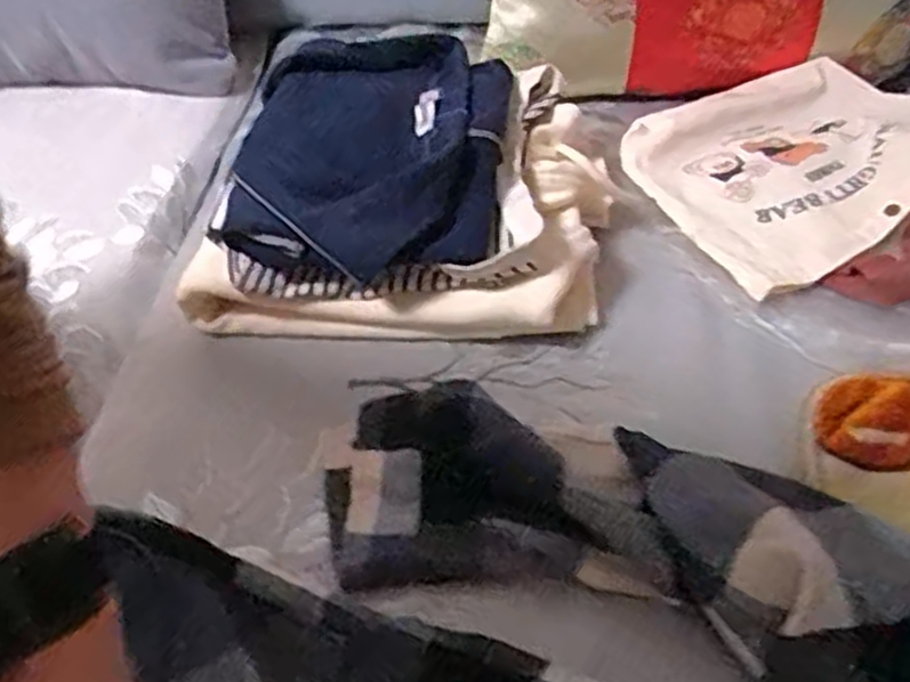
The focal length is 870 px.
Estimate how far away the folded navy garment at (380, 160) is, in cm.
69.3
